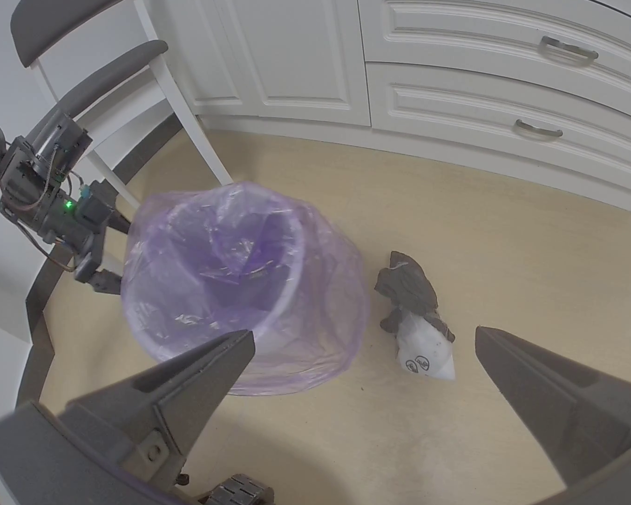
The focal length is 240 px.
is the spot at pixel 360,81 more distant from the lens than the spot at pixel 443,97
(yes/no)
Yes.
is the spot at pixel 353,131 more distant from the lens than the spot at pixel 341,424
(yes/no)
Yes.
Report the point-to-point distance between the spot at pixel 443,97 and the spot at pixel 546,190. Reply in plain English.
About 367 mm.
